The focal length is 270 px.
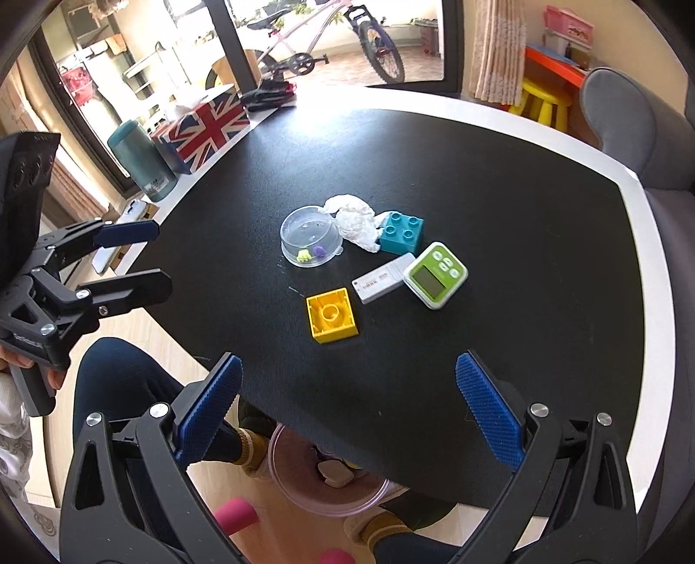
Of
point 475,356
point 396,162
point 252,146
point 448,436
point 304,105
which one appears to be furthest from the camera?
point 304,105

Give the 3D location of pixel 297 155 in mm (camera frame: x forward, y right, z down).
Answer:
(341, -69, -178)

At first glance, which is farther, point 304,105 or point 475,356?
point 304,105

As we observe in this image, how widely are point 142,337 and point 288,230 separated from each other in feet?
3.187

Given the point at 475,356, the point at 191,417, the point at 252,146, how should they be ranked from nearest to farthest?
the point at 191,417 → the point at 475,356 → the point at 252,146

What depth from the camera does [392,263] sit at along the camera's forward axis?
0.719 ft

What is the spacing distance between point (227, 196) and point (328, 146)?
15.5cm

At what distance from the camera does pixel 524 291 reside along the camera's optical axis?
194 mm

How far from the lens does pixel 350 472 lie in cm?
47.6

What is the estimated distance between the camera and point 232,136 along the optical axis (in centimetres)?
42.0

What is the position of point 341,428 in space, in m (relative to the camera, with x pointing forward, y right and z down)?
(0.172, -0.004, 0.106)

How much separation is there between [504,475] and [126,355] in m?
0.406

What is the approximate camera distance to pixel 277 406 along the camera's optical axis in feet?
0.610

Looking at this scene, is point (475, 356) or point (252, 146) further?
point (252, 146)

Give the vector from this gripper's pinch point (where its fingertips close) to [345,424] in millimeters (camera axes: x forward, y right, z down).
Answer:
(43, -2, 66)

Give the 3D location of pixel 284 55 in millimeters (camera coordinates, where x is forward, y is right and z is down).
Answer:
(1103, -360, -1308)

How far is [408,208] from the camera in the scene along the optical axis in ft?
0.846

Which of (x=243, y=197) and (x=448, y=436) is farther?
(x=243, y=197)

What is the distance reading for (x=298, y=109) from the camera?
1.408 feet

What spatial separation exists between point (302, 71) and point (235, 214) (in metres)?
1.406

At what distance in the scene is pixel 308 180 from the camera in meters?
0.306

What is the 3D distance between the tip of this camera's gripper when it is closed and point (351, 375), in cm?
6.9

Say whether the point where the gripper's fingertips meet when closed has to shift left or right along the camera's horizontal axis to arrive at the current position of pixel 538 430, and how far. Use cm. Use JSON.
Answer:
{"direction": "right", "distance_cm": 5.5}

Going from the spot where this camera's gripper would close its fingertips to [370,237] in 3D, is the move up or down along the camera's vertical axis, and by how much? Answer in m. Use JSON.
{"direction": "up", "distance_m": 0.074}

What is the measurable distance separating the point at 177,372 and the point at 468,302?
882 mm

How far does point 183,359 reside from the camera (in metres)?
0.732

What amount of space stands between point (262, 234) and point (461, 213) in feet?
0.684
